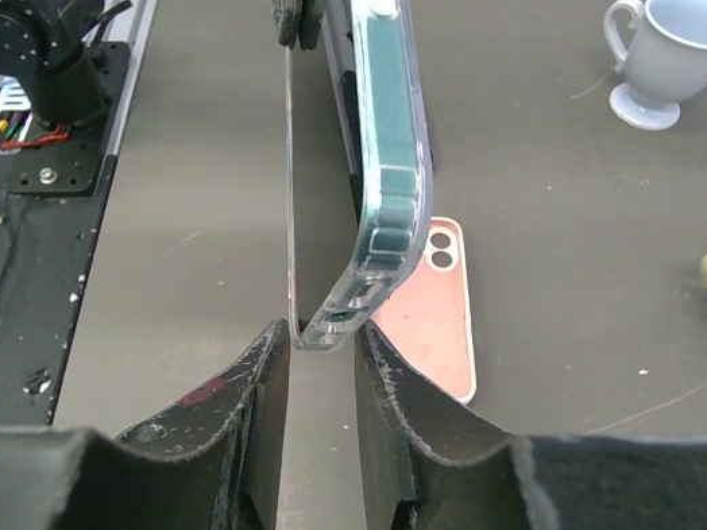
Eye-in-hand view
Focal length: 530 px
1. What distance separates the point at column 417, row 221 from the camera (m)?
0.080 meters
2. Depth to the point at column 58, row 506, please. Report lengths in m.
0.031 meters
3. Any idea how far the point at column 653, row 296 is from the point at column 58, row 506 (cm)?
44.8 centimeters
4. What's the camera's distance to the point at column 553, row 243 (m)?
0.428 meters
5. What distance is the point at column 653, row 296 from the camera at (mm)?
406 millimeters
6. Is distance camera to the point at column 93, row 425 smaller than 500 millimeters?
yes
